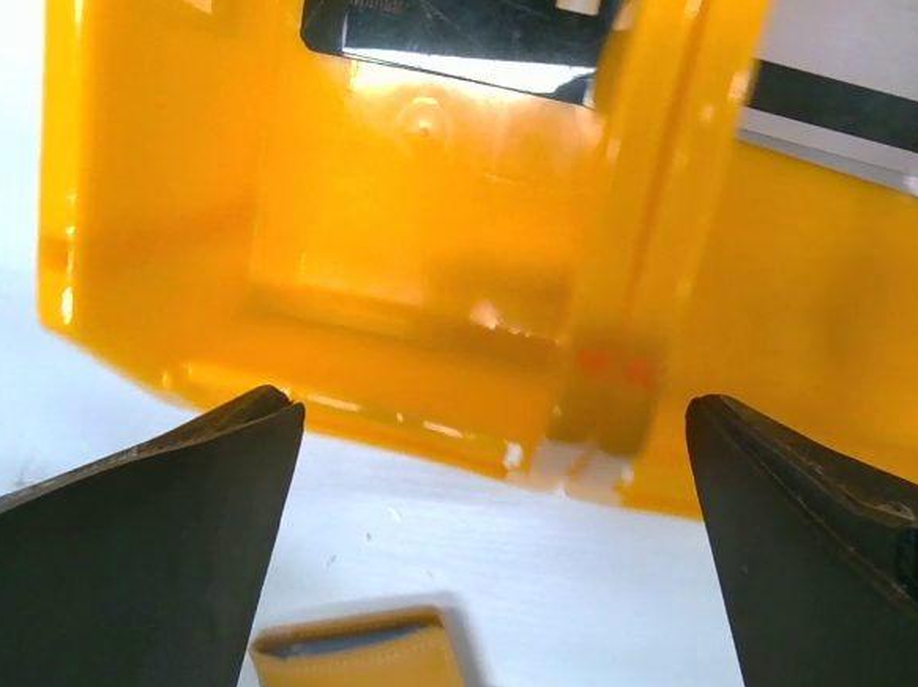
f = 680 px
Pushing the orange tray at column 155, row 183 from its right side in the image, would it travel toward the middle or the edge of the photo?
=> The edge.
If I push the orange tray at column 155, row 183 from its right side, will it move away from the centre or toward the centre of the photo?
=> Away from the centre.
